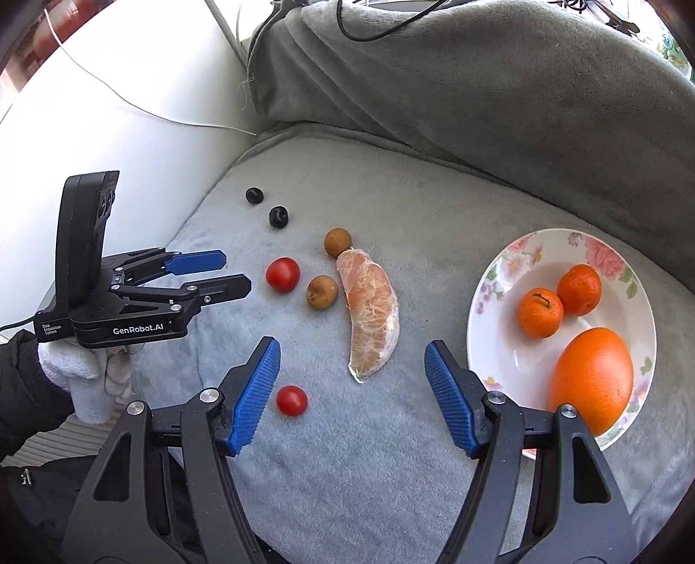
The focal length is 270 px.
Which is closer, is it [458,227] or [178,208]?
[458,227]

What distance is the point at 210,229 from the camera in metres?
0.335

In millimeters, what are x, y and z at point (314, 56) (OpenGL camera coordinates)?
(-38, 253, -221)

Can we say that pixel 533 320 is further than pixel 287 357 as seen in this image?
No

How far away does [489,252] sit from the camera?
20.9cm

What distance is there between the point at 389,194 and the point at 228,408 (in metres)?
0.252

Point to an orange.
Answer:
(590, 378)

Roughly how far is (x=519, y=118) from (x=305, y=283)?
0.792 ft

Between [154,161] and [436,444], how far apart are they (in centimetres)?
46.9

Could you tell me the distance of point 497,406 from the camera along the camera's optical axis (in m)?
0.067

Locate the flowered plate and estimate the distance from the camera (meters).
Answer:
[492, 313], 0.168 meters

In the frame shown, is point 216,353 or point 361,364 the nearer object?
point 361,364

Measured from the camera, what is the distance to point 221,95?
0.316 metres

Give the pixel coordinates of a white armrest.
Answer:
(108, 143)

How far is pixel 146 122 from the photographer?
0.814ft

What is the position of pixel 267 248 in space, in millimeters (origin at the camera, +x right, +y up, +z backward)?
(-87, 36, -285)

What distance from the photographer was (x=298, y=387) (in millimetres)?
196

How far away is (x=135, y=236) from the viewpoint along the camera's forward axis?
1.016 feet

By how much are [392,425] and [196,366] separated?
0.665 feet

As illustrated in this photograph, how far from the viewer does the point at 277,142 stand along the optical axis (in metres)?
0.378
